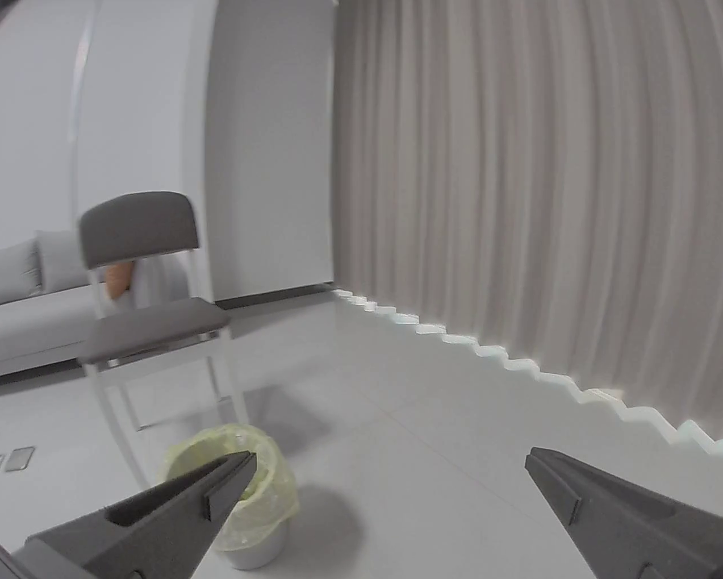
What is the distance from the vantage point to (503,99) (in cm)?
114.9

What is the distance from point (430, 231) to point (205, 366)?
4.622 ft

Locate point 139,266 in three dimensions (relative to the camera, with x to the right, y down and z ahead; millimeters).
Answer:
(-1114, -127, 1301)

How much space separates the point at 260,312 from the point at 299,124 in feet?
5.239

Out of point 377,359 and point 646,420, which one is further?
point 377,359

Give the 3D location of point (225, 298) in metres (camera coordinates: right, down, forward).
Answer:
(-1.101, 0.064, 2.296)

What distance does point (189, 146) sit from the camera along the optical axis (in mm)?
1358

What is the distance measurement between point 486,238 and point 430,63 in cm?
107.4

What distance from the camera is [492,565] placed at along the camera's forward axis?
0.426m

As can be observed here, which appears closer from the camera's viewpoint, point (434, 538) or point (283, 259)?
point (434, 538)

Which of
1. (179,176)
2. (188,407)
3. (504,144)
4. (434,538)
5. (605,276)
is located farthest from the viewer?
(179,176)

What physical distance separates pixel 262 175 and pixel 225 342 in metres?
1.912

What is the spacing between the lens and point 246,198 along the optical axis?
2.237 meters

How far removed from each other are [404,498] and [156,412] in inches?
39.01

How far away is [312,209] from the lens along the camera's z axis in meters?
2.541

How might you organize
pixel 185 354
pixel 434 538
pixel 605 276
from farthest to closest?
pixel 605 276
pixel 185 354
pixel 434 538

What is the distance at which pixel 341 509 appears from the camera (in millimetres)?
614

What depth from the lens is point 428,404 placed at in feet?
3.408

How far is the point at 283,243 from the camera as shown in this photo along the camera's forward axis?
8.052ft

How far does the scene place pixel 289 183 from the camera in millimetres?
2398

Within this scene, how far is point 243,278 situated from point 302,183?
0.930 m

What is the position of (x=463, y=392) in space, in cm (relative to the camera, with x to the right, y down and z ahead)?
(40.8, 41.0, 109.5)

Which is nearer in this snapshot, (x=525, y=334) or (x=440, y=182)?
(x=525, y=334)
